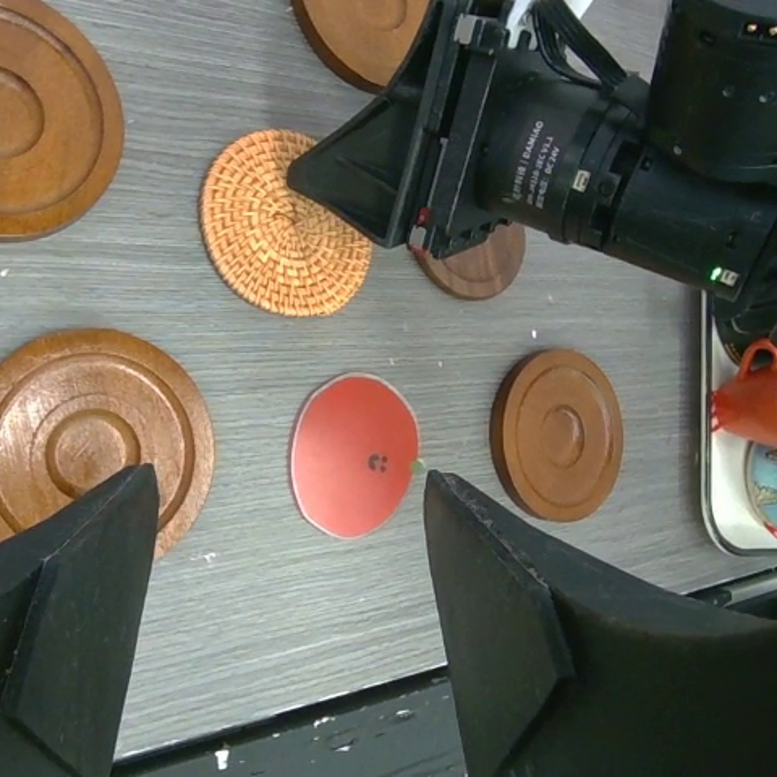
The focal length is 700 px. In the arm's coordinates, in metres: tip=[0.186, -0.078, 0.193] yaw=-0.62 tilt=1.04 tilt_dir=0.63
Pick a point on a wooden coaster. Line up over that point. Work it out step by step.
Wooden coaster: at (86, 439)
Where the gripper would land: (96, 464)
Gap right in the picture ≈ -0.006 m
Gap up in the picture ≈ 0.010 m
Picture right, in the arm's axes = (cos(yaw), sin(yaw)) = (cos(-0.62), sin(-0.62)) = (0.814, -0.581)
Picture up, in the arm's axes = (-sin(yaw), cos(yaw)) = (0.581, 0.814)
Move = gap right × picture right + gap up × picture up = -0.006 × (0.814, -0.581) + 0.010 × (0.581, 0.814) = (0.001, 0.012) m
New position = tip + move = (0.186, -0.078) + (0.001, 0.012) = (0.187, -0.066) m
Distance to move = √(0.001² + 0.012²) = 0.012 m
Already lined up (within 0.02 m)? 0.012 < 0.02, so yes
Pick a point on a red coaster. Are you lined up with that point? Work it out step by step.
Red coaster: at (355, 455)
Where the gripper would land: (96, 464)
Gap right in the picture ≈ 0.137 m
Gap up in the picture ≈ 0.003 m
Picture right, in the arm's axes = (cos(yaw), sin(yaw)) = (cos(-0.62), sin(-0.62)) = (0.814, -0.581)
Picture up, in the arm's axes = (-sin(yaw), cos(yaw)) = (0.581, 0.814)
Move = gap right × picture right + gap up × picture up = 0.137 × (0.814, -0.581) + 0.003 × (0.581, 0.814) = (0.113, -0.077) m
New position = tip + move = (0.186, -0.078) + (0.113, -0.077) = (0.299, -0.155) m
Distance to move = √(0.113² + (-0.077)²) = 0.137 m
Lined up (within 0.02 m)? 0.137 ≥ 0.02, so no
